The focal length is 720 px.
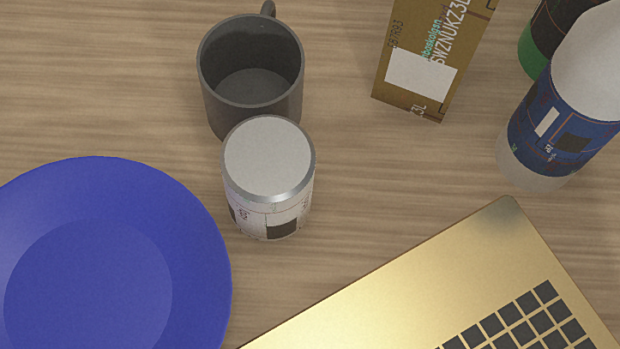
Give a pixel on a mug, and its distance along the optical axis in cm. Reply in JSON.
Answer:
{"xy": [250, 69], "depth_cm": 69.3}

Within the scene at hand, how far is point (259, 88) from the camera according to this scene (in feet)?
2.25

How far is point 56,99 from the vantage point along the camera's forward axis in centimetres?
67.7

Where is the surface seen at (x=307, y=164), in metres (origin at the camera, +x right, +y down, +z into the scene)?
(-0.002, -0.008, 0.543)

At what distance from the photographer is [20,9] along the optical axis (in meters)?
0.71

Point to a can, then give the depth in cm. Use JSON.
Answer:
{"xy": [268, 176], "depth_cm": 53.9}

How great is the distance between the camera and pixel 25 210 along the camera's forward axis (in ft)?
2.04

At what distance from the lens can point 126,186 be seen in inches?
24.89

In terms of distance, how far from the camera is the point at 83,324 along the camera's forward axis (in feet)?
1.96

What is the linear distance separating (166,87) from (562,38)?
36.5 cm

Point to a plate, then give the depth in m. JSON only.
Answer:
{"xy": [82, 289], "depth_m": 0.607}

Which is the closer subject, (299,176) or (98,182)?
(299,176)

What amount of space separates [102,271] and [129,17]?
0.26m

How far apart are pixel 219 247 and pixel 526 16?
391mm

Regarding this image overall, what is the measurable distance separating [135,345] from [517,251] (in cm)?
33.7

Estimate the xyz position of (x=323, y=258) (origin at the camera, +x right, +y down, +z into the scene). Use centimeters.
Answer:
(1.2, 7.4, 63.0)

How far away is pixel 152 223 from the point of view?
24.71 inches

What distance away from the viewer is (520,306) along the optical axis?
1.994 ft
